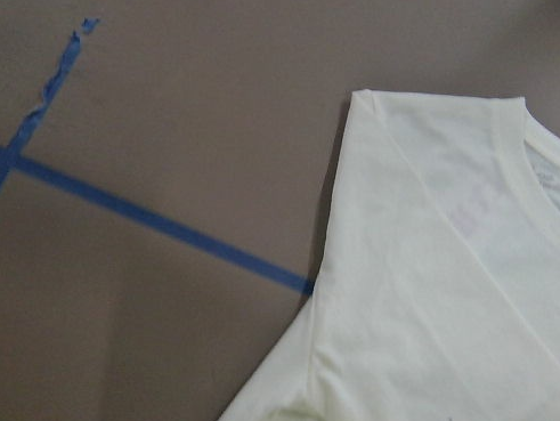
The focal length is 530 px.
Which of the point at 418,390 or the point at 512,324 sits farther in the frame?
the point at 512,324

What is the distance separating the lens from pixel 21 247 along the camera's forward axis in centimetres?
31.0

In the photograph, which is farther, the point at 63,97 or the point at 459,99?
the point at 459,99

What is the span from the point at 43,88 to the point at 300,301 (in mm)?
220

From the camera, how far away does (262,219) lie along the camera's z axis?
1.162ft

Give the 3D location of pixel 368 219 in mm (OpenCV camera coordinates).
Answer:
(62, 6, 373)

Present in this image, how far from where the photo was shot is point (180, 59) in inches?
14.86

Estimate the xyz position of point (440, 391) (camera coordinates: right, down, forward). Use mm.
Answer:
(103, 116, 342)

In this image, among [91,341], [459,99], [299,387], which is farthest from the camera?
[459,99]

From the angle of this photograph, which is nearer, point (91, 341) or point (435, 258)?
point (91, 341)

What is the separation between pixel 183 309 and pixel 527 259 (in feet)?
0.823

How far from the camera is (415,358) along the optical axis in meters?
0.345

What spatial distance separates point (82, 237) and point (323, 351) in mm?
166

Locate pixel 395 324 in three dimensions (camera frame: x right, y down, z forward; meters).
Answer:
(0.075, 0.075, 0.350)

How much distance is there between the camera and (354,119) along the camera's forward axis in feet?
1.299

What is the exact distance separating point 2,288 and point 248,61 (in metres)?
0.226

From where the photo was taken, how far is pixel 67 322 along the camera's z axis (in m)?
0.304

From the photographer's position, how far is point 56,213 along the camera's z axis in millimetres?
322

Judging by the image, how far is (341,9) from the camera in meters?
0.426

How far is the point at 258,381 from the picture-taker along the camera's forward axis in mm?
320

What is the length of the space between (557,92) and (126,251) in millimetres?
370

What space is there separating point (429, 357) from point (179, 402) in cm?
16.2

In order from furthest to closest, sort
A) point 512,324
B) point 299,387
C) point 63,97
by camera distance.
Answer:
point 512,324
point 63,97
point 299,387
